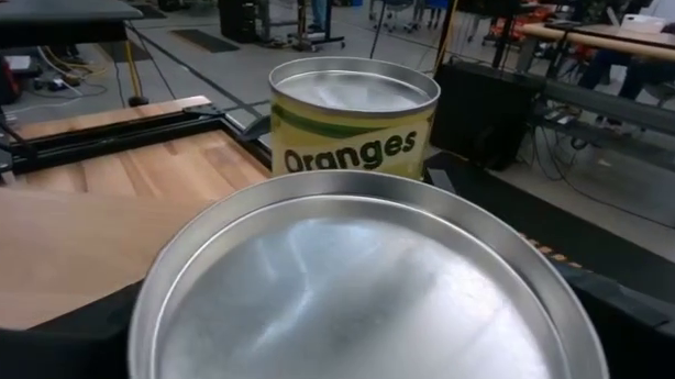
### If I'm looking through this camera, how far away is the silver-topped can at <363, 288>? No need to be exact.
It's 8cm away.

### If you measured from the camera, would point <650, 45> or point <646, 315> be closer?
Point <646, 315> sits closer.

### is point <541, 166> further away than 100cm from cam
yes

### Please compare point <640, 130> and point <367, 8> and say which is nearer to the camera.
Looks like point <640, 130>.

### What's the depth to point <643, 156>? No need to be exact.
Maybe 218cm.

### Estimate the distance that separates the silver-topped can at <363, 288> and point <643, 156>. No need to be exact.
Around 281cm.

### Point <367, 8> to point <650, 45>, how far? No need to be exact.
Around 507cm, point to point.

